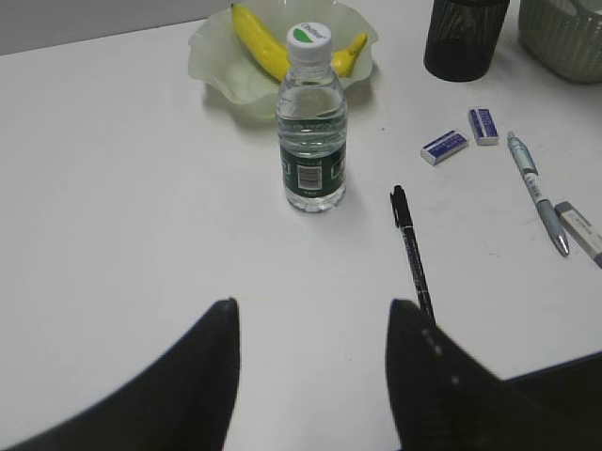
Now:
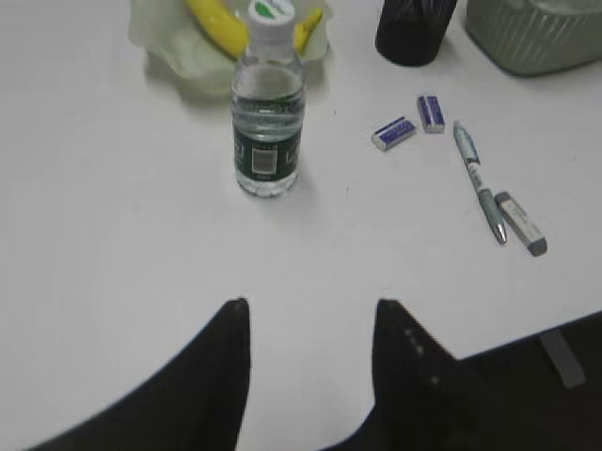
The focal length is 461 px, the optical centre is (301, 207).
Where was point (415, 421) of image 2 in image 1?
on the gripper
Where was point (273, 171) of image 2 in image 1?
[319, 187]
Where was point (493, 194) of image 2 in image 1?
[553, 204]
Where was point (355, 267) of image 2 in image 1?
[404, 281]
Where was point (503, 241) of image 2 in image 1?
[566, 253]
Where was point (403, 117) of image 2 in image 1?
[453, 131]
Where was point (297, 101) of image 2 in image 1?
[339, 118]
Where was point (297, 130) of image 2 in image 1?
[340, 146]
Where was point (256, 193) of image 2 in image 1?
[304, 208]
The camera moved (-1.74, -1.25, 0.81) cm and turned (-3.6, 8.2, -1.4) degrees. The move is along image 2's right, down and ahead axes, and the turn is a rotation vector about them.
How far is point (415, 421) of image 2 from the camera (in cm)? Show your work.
Match in image 1: it moves with the camera, so can't triangulate
Depth by eye ~ 8.3 cm
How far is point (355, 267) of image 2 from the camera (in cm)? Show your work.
Match in image 1: (404, 281)
Lens distortion: small
With the camera's turn undone = (404, 281) rotated by (3.6, -8.2, 1.4) degrees = (334, 252)
Shift in x = 334 - 355 = -21 px
Pixels from centre = 334 - 301 = 33 px
Depth = (focal length * move right - pixels from centre * move ahead) / shift = (461 * (-1.74) - 33 * 0.81) / (-21) = (-802.14 - 26.73) / (-21) = -828.87 / (-21) = 39.5 cm
